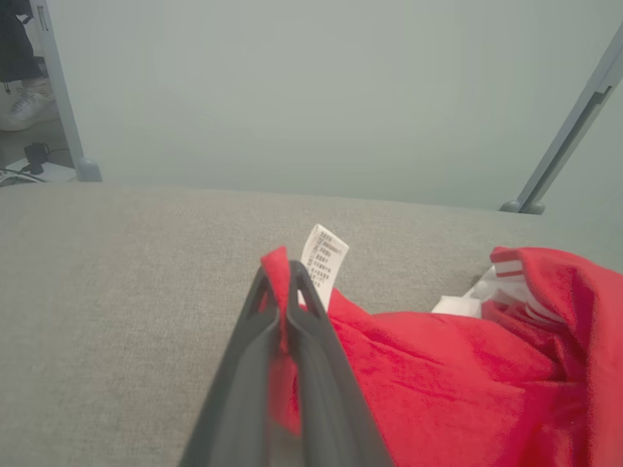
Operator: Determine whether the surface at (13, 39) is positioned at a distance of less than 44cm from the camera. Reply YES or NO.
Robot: NO
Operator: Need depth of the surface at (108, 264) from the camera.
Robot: The camera is 24.5cm from the surface at (108, 264).
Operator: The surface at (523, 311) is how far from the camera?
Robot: 22.1cm.
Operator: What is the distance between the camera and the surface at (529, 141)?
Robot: The surface at (529, 141) sits about 68.6cm away.
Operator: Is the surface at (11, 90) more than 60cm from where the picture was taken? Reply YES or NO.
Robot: YES
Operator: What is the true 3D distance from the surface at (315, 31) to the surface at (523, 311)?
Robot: Close to 49.8cm.
